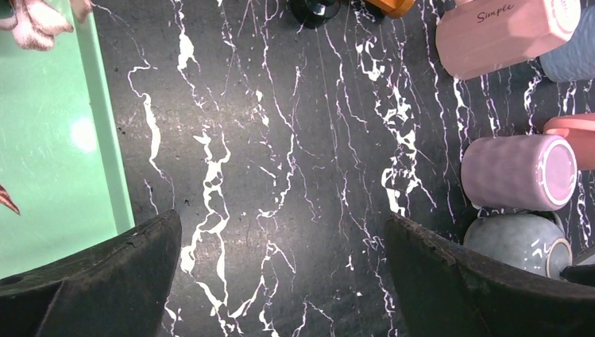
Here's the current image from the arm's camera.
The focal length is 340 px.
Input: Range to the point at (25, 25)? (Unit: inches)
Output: 8.3
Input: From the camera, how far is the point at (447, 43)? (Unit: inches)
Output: 15.5
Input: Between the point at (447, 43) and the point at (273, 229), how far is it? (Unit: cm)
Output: 28.7
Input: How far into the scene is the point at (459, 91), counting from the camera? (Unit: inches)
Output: 16.7
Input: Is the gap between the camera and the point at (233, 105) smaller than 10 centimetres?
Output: nope
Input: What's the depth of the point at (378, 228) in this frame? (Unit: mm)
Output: 359
